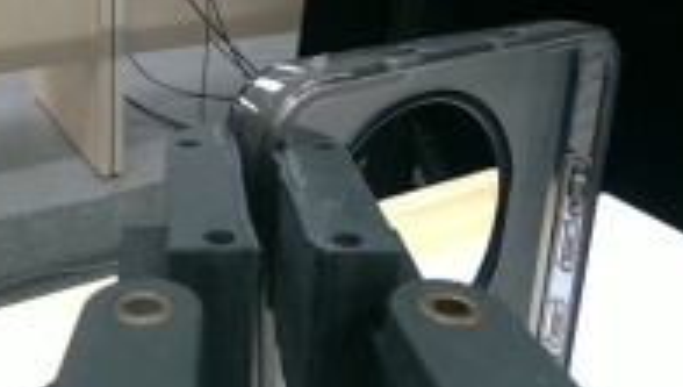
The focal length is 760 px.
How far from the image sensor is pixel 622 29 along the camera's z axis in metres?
1.272

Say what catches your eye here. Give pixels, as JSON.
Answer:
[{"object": "case", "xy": [475, 190]}]

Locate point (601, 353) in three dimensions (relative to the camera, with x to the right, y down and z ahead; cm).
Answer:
(15.6, 9.8, 51.8)

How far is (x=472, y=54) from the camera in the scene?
0.148 meters

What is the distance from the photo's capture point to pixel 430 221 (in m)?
0.662

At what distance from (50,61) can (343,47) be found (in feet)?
2.159

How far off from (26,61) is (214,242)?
1.675 meters

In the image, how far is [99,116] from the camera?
178.3 centimetres

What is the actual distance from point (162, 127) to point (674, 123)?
133.8cm

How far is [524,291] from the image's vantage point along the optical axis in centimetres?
19.3

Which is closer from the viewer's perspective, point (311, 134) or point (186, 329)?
point (186, 329)

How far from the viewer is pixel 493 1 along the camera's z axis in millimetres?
1442

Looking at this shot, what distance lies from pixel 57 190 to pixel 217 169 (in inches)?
71.09

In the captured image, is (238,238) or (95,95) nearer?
(238,238)

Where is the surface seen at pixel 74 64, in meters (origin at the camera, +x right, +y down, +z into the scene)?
(-0.615, -0.298, 1.661)

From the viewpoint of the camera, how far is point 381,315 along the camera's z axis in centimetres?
8.1

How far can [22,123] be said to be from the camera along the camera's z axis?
6.675ft

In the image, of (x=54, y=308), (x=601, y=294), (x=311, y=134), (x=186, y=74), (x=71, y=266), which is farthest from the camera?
(x=186, y=74)
